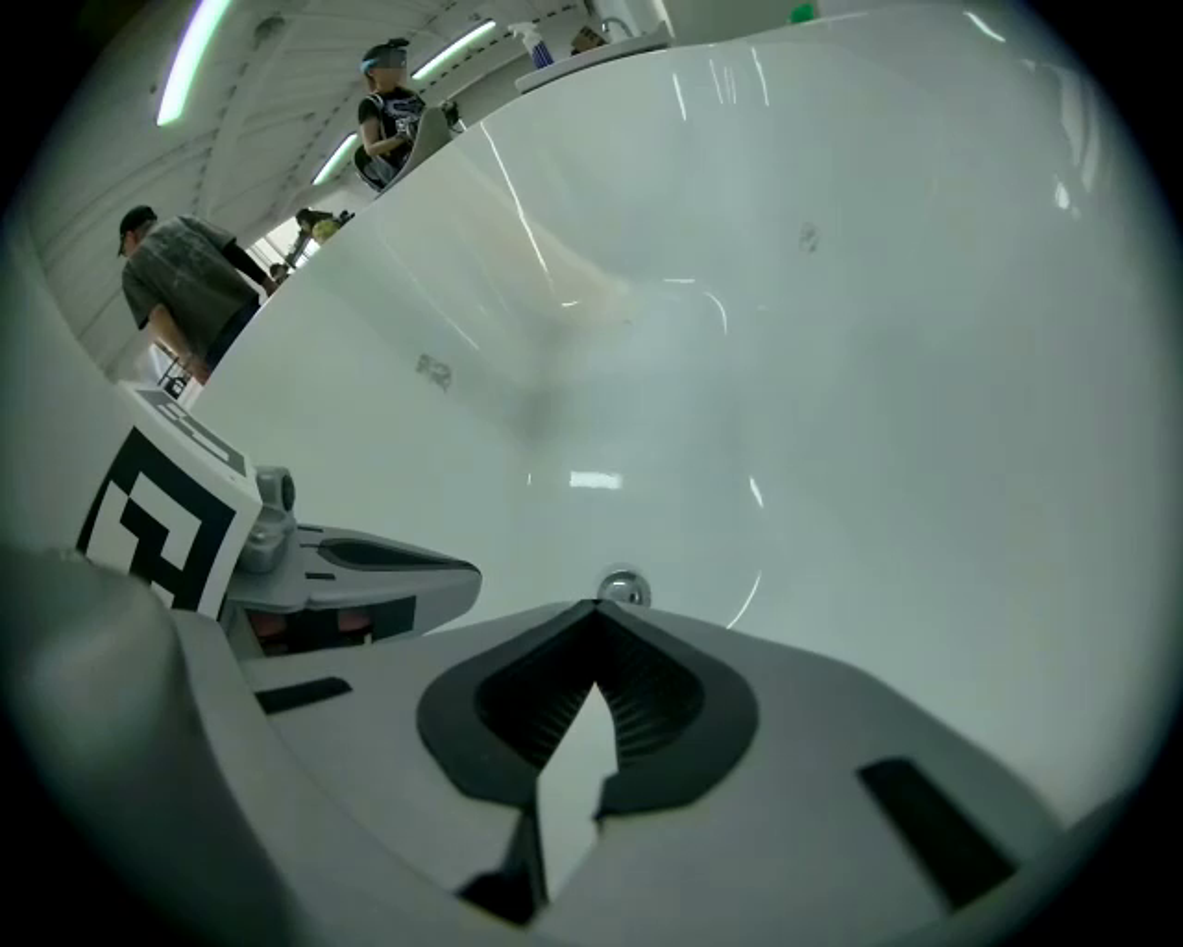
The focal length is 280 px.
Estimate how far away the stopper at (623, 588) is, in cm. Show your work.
Real size ≈ 6.4 cm
Edge pixels: (597, 588), (649, 588)
Size in the image = 649 − 597 = 52 px
Distance from the camera = focal length × real size / size in the image = 280 × 6.4 / 52 = 34.5 cm
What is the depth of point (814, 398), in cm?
28.7
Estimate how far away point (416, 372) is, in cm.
34.6
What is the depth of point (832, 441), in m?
0.264
